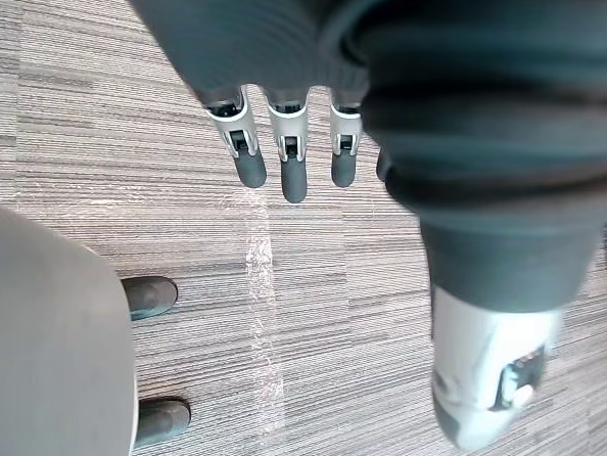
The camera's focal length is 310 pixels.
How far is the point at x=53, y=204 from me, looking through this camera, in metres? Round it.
0.47

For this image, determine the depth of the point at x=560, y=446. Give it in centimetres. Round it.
89

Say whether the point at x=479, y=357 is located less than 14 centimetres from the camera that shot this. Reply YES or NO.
YES

